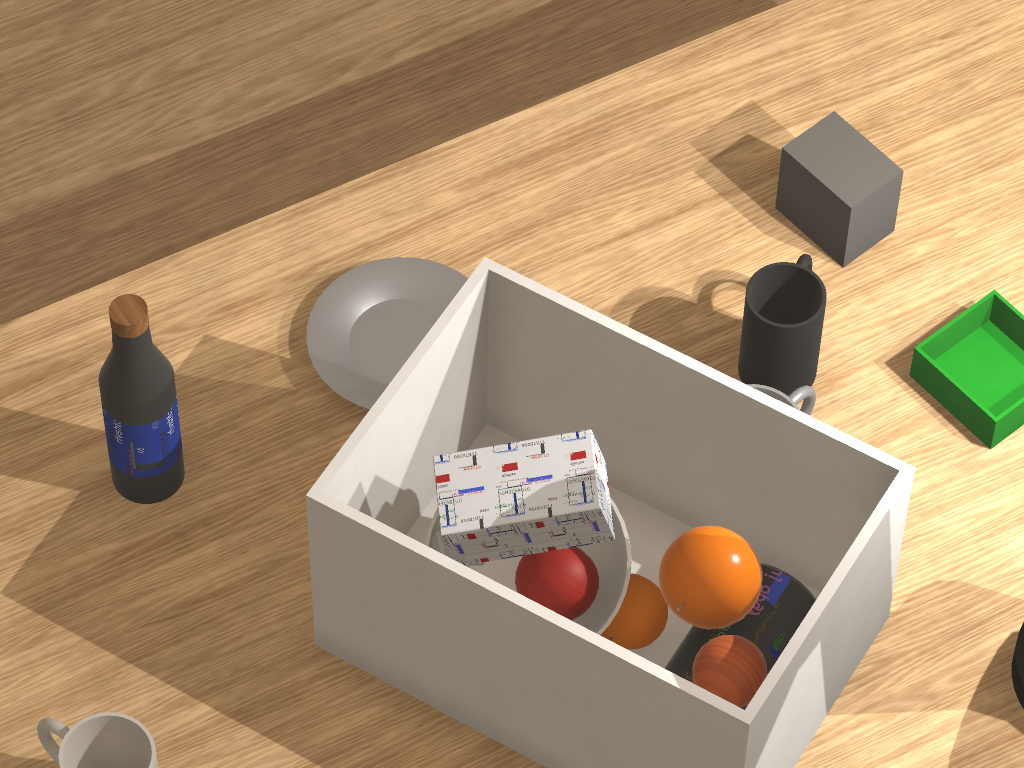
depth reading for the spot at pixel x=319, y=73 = 14 feet
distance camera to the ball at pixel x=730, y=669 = 9 feet
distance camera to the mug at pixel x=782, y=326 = 10 feet
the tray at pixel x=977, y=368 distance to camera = 11 feet
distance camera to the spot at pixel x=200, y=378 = 10 feet
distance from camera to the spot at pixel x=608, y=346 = 10 feet
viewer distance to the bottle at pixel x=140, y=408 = 10 feet
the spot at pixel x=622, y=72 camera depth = 11 feet
